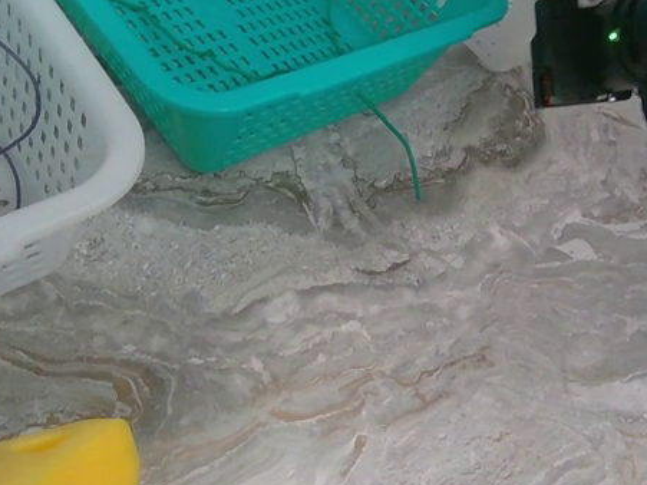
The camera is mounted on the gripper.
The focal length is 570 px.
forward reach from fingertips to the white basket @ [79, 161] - 17.8 centimeters
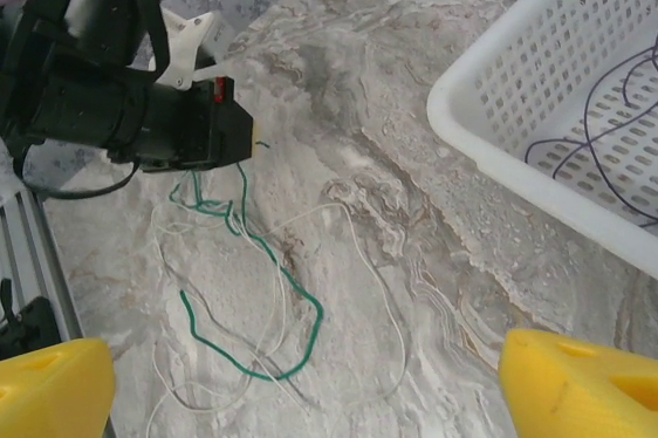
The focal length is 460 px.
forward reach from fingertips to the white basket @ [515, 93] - 25.0 centimeters
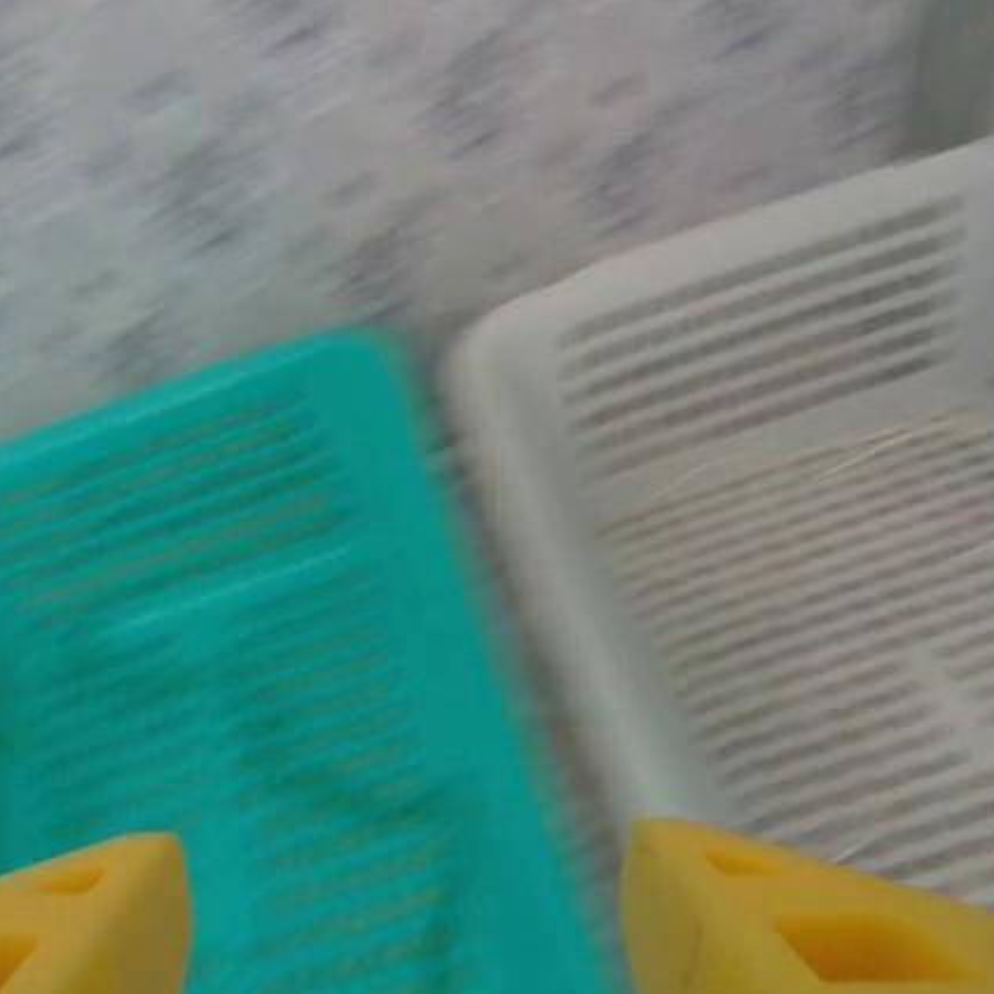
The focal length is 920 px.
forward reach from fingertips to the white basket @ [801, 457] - 31.3 centimeters
